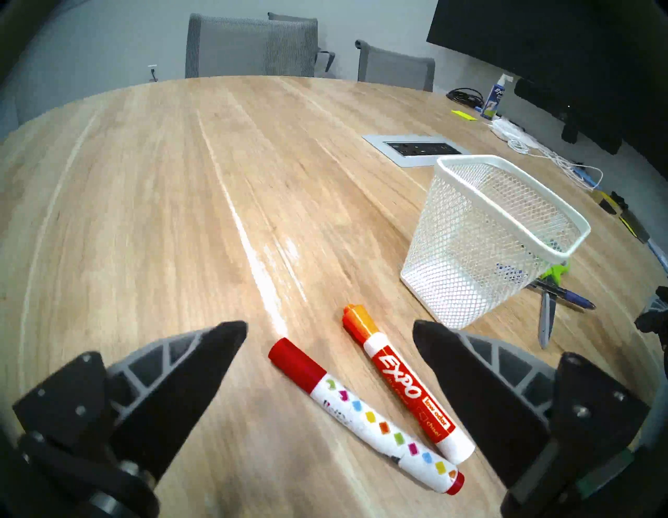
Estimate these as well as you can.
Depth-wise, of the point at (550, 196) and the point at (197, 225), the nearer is the point at (550, 196).
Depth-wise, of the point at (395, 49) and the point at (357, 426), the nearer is the point at (357, 426).
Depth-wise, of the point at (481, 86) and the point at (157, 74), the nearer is the point at (481, 86).
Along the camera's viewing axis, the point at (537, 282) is 0.249 m out.
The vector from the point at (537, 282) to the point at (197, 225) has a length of 0.356 m.
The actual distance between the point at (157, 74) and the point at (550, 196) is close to 2.655 m.
